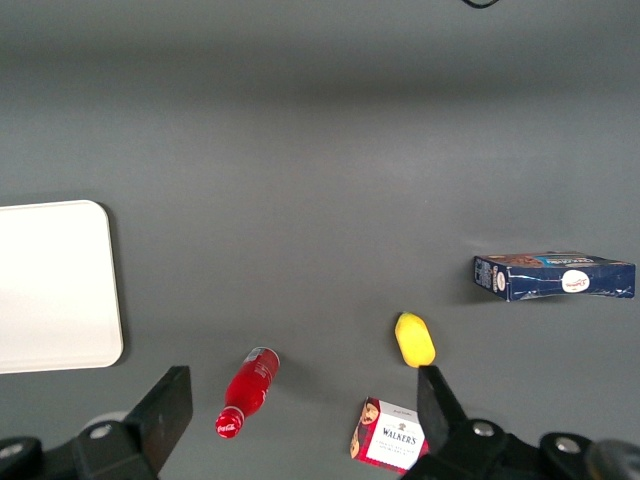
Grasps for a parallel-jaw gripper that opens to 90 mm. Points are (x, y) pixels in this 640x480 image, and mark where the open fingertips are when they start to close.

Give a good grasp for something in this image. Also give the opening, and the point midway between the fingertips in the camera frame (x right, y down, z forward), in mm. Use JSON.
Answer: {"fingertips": [[207, 407], [261, 411]], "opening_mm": 67, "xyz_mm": [-110, 206, 466]}

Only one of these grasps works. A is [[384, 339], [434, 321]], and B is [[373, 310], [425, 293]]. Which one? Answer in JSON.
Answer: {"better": "A", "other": "misses"}

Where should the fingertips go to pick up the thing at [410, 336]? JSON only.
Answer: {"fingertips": [[390, 342], [431, 327]]}

